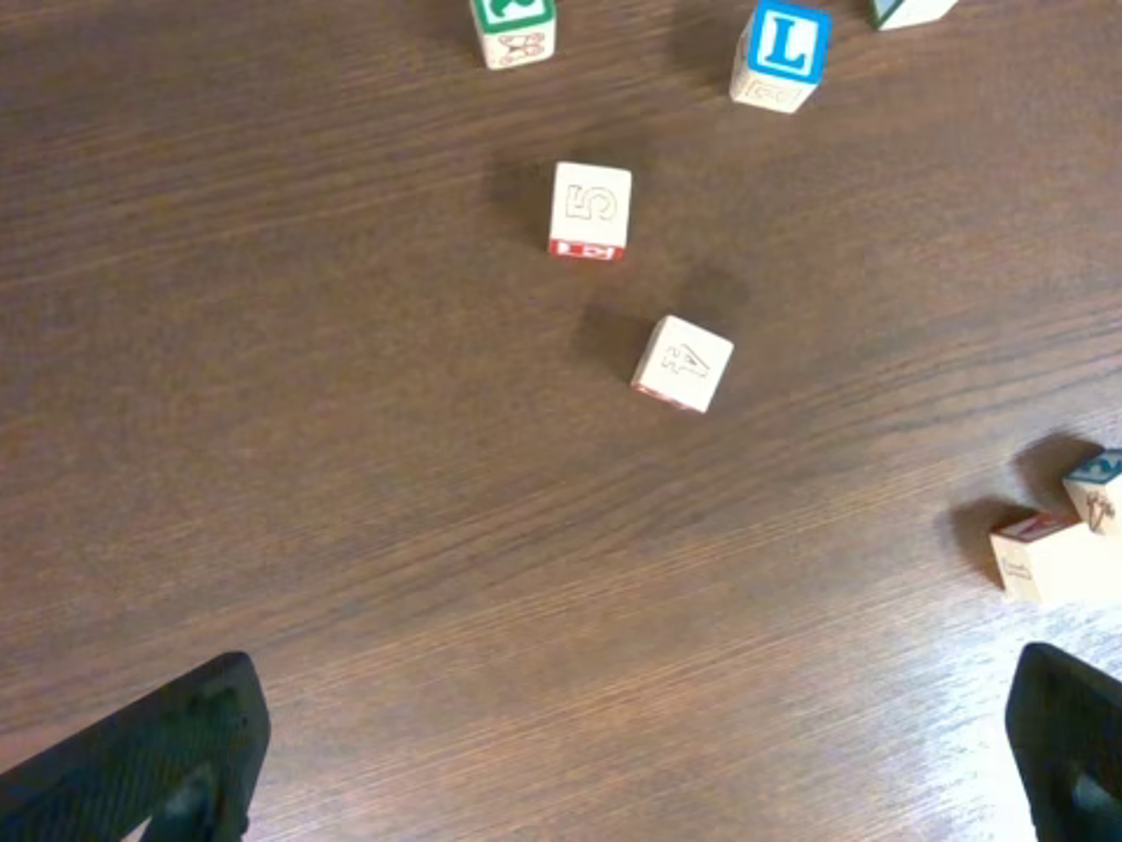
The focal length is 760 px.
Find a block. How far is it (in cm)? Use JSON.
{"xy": [784, 43], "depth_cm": 30.7}
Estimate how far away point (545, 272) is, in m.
0.327
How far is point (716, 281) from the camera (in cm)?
33.7
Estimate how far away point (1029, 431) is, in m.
0.355
